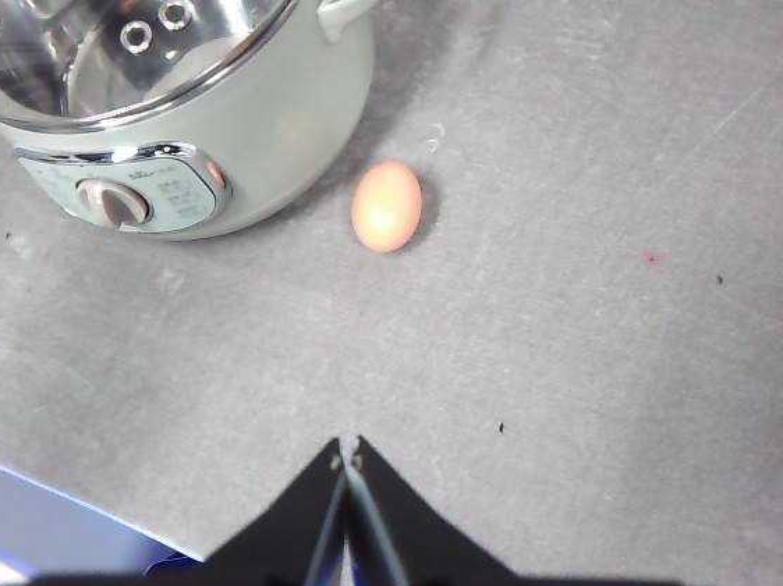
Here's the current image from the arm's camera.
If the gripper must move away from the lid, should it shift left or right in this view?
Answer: Right.
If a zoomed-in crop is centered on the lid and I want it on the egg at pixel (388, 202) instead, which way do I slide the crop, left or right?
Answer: Right.
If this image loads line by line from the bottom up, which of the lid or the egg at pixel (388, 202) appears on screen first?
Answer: The egg.
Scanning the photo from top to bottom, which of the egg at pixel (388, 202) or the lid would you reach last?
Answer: The egg.
